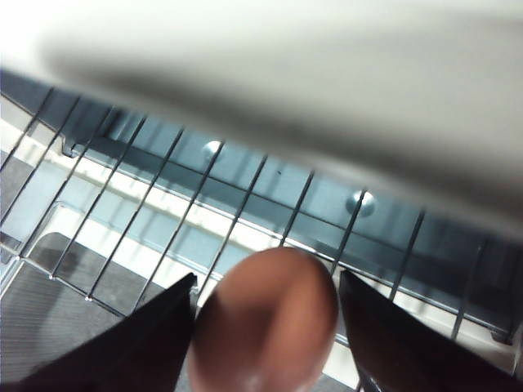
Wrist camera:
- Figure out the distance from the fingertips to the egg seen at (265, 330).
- 2.4 centimetres
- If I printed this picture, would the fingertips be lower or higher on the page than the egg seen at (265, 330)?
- higher
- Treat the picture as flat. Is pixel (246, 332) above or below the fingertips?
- below
